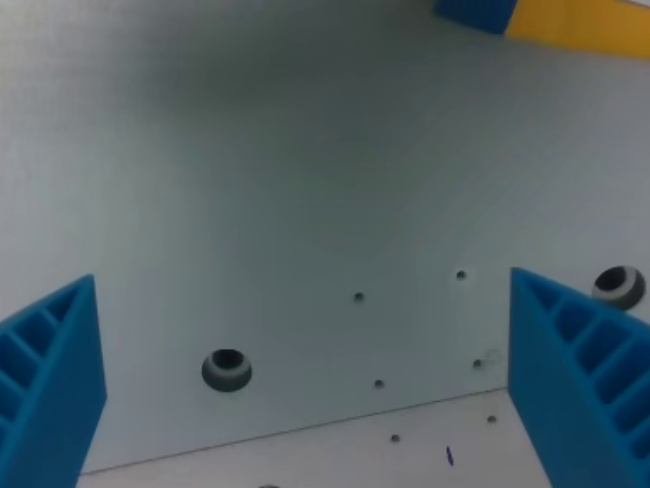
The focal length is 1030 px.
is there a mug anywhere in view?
No, no mug in view.
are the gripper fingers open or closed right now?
They're open, with a wide gap between them.
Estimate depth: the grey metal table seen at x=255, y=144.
about 16.2 inches
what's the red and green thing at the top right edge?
The thing at the top right edge is actually blue and yellow-orange, not red and green.
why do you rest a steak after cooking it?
Resting lets the juices settle back into the meat so less runs out when you cut it.
